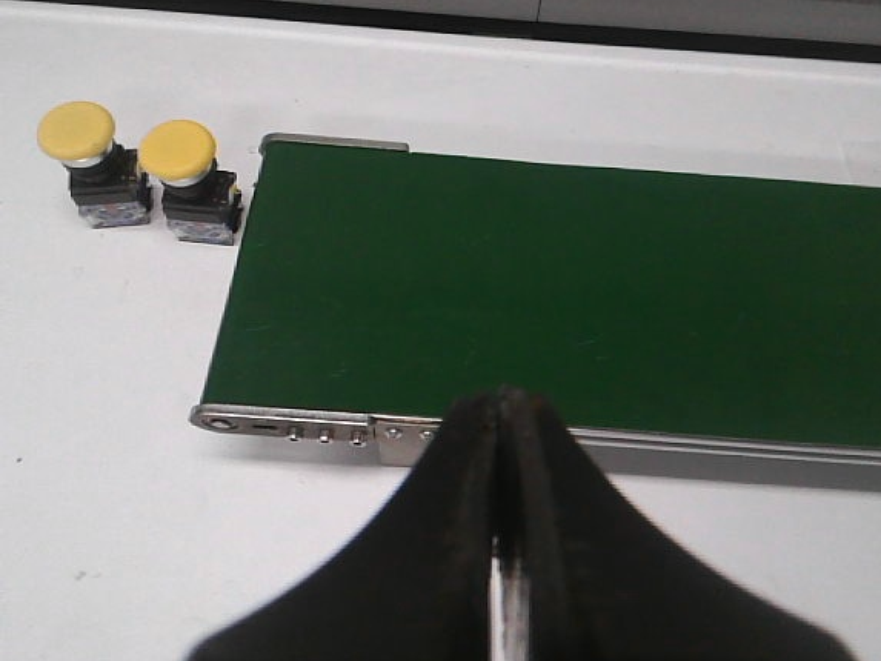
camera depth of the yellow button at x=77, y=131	394 mm.
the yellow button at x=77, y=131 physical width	38 mm.
